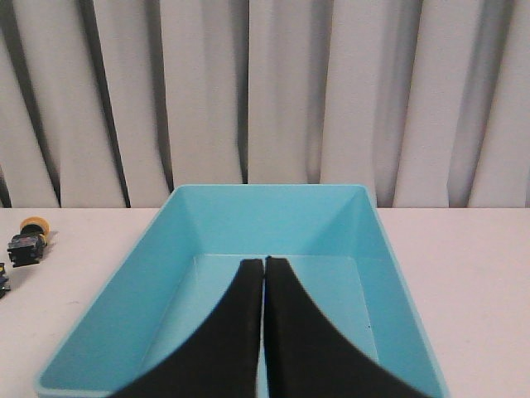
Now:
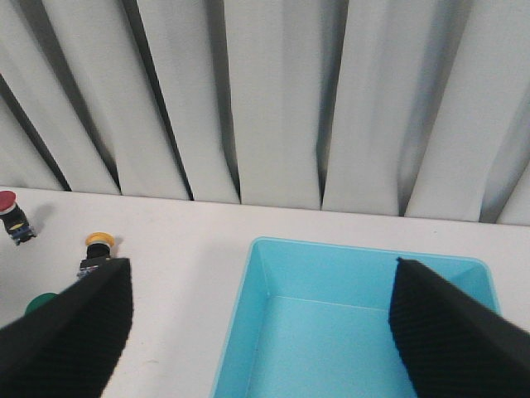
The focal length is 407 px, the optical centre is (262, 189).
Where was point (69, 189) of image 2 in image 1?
[10, 205]
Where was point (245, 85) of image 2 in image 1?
[176, 78]
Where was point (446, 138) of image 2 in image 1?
[334, 120]
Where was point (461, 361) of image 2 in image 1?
on the gripper
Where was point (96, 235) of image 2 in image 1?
[32, 219]
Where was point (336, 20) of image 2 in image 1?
[242, 29]
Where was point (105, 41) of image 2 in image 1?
[65, 43]
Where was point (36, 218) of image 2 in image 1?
out of view
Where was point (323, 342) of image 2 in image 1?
hidden
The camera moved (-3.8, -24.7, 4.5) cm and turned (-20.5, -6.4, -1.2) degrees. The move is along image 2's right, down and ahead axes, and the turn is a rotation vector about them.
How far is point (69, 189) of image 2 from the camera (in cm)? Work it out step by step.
Same point in image 1: (10, 205)
Lens distortion: small
Without the rotation = (10, 205) rotated by (20.5, 6.4, 1.2) degrees = (59, 53)
Parallax in y = 53 - 189 = -136 px
Pixels from centre = 53 - 189 = -136 px
Depth = (focal length × move down - pixels from centre × move ahead) / parallax = (407 × (-24.7) - (-136) × 4.5) / (-136) = (-10052.9 - (-612)) / (-136) = -9440.9 / (-136) = 69.4 cm
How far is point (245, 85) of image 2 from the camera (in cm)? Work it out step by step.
Same point in image 1: (176, 78)
Lens distortion: small
Without the rotation = (176, 78) rotated by (20.5, 6.4, 1.2) degrees = (216, -102)
Parallax in y = -102 - 85 = -187 px
Pixels from centre = -102 - 189 = -291 px
Depth = (focal length × move down - pixels from centre × move ahead) / parallax = (407 × (-24.7) - (-291) × 4.5) / (-187) = (-10052.9 - (-1309.5)) / (-187) = -8743.4 / (-187) = 46.8 cm
